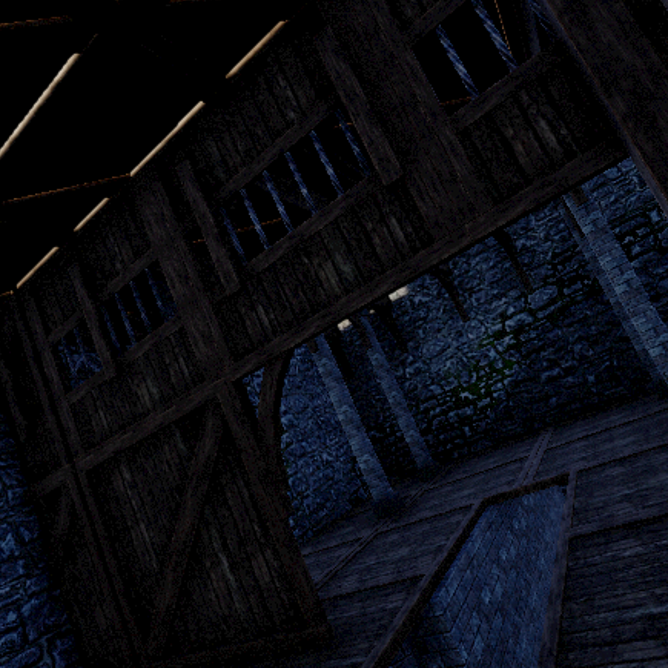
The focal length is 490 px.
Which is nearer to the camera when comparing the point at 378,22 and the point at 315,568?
the point at 378,22

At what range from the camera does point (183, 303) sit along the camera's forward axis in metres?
5.72

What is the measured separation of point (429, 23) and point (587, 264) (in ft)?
39.2

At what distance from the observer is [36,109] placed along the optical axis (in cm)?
468

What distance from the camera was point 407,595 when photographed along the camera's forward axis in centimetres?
564

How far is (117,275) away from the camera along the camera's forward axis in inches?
248

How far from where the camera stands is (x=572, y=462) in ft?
29.1

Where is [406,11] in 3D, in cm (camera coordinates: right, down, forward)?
(62, -283, 458)

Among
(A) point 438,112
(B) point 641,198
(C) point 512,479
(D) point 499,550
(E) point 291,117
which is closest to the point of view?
(A) point 438,112

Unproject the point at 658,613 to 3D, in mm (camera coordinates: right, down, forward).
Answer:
(2236, 1947, 3404)

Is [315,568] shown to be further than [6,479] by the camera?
Yes

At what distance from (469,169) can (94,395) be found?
5408 mm

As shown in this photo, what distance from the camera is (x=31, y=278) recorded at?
7071mm

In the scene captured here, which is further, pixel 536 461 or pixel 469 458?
pixel 469 458

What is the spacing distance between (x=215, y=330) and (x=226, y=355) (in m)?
0.31

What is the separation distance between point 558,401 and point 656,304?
3.52 meters

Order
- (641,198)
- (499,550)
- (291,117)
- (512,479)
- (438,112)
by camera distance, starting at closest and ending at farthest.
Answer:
(438,112) → (291,117) → (499,550) → (512,479) → (641,198)

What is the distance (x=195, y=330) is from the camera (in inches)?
222

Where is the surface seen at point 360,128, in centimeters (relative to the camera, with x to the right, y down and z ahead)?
(22, -185, 463)

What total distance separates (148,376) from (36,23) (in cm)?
365

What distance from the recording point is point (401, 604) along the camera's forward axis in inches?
214

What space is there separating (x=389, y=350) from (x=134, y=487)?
1194 cm

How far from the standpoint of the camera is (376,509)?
11.0 meters
